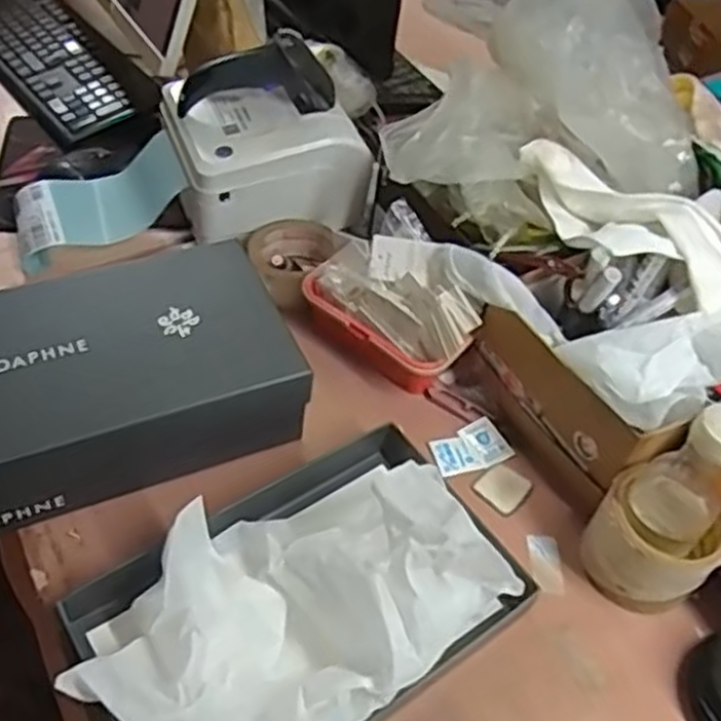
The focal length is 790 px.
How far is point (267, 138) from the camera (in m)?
0.79
